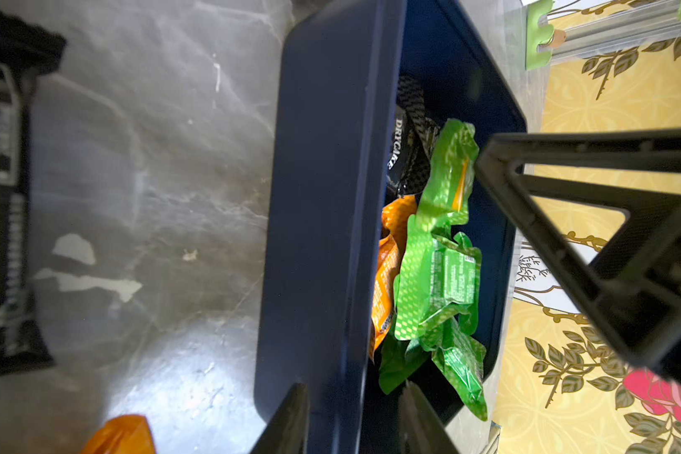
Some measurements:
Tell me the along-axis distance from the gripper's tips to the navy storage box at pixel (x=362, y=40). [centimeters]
4
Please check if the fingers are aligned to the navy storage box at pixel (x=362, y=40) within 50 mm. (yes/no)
No
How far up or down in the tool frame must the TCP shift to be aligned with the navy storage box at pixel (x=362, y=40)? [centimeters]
up: 10
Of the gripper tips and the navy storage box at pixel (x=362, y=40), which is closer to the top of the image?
The navy storage box at pixel (x=362, y=40)
